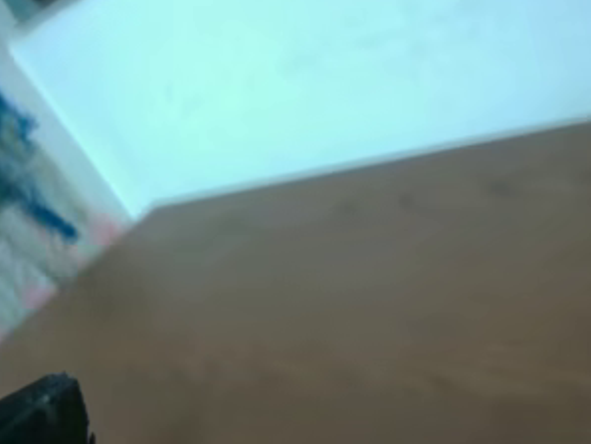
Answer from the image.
Input: Find the distance between the spot at (532, 407) and the camera. Use millimeters. Roughly is fine. Answer in JSON.
Output: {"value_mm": 372}
Input: At what distance from the camera does the spot at (422, 50) appear in millimeters? Roughly is fine. Answer in JSON.
Output: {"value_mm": 719}
Input: What is the depth value of the spot at (0, 291) in millimeters? Roughly is fine. Answer in JSON.
Output: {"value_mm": 1208}
Input: If I'm looking through this camera, how far away is the spot at (180, 52) in millimeters? Roughly is fine. Answer in JSON.
Output: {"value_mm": 968}
Input: Now find how far the spot at (436, 148) is from the spot at (422, 50). Use millimeters. Roughly is fine. Answer in JSON.
Output: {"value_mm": 122}
Input: how much further back is the spot at (158, 267) compared to the spot at (174, 303)
Use millimeters. Roughly is fine. Answer in JSON.
Output: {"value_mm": 126}
Input: For this image, is the spot at (436, 148) less than 2000 mm away from the camera? Answer in JSON.
Output: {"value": true}
